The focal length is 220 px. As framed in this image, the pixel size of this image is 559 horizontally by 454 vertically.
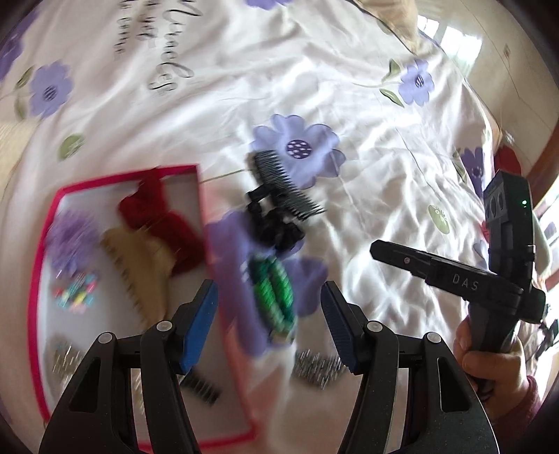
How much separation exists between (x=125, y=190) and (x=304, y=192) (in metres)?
0.24

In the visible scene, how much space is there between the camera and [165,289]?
157 millimetres

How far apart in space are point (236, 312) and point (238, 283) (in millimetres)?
29

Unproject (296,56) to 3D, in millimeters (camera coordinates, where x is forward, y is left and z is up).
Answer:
(327, -53, 349)

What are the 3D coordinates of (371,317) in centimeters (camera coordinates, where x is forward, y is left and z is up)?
(20.3, -11.2, -9.7)

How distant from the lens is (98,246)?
173 mm

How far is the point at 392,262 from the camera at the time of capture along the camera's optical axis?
6.40 inches

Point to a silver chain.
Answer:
(316, 364)

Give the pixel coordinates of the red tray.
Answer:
(35, 279)

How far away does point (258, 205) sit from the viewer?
250 millimetres

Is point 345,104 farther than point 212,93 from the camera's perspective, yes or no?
Yes

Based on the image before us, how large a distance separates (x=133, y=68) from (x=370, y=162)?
0.47 metres

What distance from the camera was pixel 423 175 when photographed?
38.8cm

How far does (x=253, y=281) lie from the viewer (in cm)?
20.7

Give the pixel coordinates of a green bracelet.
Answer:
(274, 291)

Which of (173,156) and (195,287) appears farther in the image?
(173,156)

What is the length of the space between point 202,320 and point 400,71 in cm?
66.2

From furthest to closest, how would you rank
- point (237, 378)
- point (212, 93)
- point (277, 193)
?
1. point (212, 93)
2. point (277, 193)
3. point (237, 378)

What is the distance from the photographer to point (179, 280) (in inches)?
7.39

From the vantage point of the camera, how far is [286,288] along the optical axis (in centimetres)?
21.2
